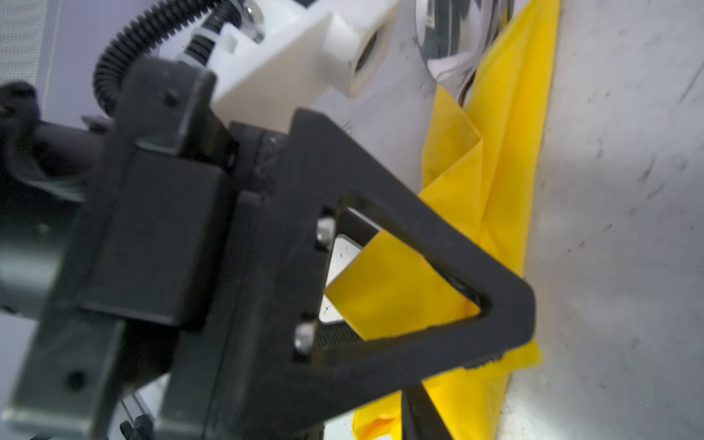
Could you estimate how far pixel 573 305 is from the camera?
110mm

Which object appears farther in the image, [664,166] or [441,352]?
[664,166]

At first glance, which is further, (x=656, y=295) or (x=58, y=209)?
(x=656, y=295)

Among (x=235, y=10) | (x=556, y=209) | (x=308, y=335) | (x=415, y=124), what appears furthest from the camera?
(x=415, y=124)

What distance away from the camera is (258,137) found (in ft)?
0.251

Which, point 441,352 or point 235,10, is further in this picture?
point 235,10

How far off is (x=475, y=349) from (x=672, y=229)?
83 millimetres

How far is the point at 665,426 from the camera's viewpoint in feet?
0.302

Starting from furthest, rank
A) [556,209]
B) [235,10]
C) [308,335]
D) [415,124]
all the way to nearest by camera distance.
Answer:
[415,124]
[556,209]
[235,10]
[308,335]

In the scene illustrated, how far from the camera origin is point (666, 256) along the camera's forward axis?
0.095 meters

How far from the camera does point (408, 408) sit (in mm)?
77

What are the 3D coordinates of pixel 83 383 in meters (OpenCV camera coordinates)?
(-0.042, 0.024, 0.046)

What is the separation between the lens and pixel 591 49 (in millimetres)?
113

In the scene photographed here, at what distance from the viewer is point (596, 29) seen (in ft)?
0.370

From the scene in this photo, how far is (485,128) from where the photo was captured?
116mm

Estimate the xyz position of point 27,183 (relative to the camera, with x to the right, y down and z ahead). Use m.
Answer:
(-0.076, -0.008, 0.070)

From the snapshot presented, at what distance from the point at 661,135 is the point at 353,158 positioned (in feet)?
0.369

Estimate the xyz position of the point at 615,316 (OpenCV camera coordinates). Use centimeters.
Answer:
(9.5, 3.3, 10.2)

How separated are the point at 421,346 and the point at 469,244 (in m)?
0.028

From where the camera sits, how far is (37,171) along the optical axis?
6.9 centimetres

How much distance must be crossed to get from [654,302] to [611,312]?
12mm

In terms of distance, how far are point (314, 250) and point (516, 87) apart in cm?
10.8
